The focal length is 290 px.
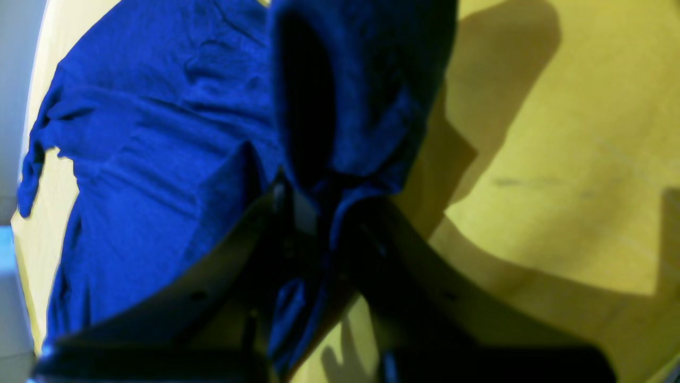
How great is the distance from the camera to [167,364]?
0.04 m

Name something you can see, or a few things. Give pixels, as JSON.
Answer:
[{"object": "cloth", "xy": [346, 106]}]

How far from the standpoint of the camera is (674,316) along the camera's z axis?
79 millimetres

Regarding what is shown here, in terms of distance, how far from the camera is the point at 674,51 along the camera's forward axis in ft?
0.25

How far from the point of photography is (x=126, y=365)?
3.7 centimetres

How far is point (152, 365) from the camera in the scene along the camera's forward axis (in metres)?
0.04
